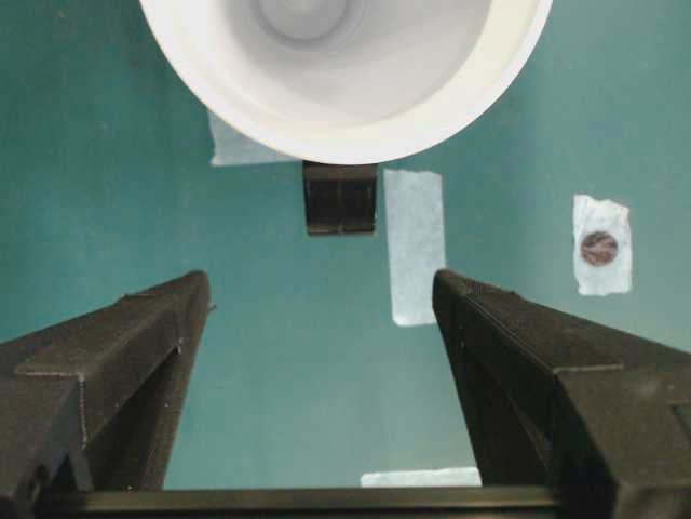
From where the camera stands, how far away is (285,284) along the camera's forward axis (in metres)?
0.22

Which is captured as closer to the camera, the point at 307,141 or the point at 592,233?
the point at 307,141

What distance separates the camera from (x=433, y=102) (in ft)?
0.48

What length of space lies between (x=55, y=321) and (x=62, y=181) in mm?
47

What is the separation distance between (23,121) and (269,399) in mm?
121

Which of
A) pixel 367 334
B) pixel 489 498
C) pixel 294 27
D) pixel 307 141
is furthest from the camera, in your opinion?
pixel 367 334

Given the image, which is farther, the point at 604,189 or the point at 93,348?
the point at 604,189

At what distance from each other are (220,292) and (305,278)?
0.092ft

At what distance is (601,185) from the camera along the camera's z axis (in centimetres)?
21.4

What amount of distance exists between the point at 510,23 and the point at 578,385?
0.08 metres

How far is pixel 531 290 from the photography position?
219 mm

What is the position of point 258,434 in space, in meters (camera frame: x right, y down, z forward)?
(-0.025, 0.060, 0.230)

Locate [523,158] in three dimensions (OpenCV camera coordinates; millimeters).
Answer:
(59, -30, 214)

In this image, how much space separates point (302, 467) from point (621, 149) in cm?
14.5

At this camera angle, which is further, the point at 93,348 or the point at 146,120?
the point at 146,120

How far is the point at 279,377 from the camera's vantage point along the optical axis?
22.7 centimetres

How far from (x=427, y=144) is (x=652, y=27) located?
0.387ft

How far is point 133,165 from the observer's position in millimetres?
221

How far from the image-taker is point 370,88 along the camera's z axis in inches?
6.56

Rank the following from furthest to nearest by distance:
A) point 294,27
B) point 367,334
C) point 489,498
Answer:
point 367,334
point 294,27
point 489,498

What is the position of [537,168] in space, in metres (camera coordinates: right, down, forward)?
(0.064, -0.027, 0.214)

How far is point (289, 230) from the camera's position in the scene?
0.725 feet

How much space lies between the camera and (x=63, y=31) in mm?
217
